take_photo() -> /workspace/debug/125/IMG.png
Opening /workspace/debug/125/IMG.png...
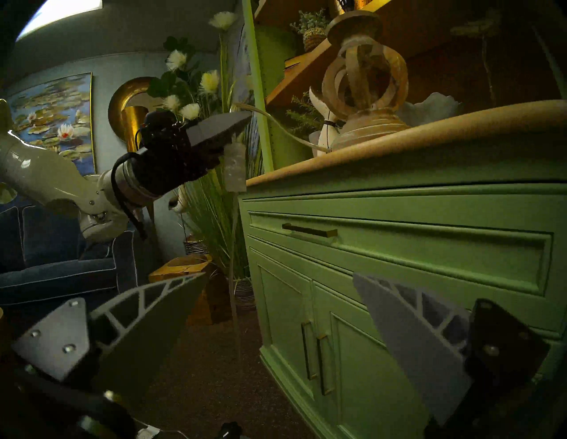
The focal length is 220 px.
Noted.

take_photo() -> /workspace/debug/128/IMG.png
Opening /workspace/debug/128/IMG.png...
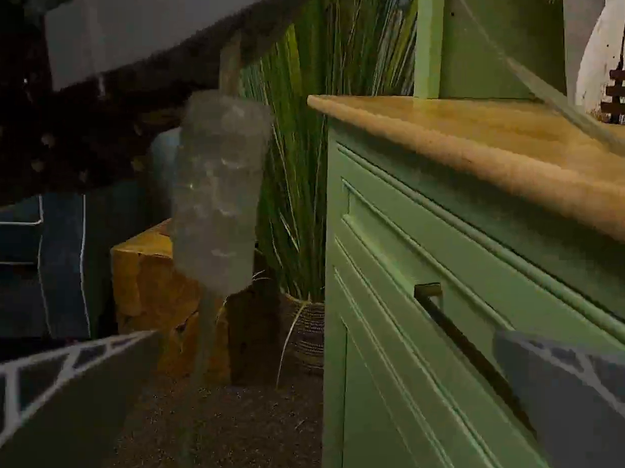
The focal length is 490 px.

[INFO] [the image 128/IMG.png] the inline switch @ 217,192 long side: 6.0 centimeters.
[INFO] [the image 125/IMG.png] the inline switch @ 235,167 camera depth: 27.2 centimeters.
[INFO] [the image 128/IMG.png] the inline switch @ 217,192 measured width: 2.8 centimeters.
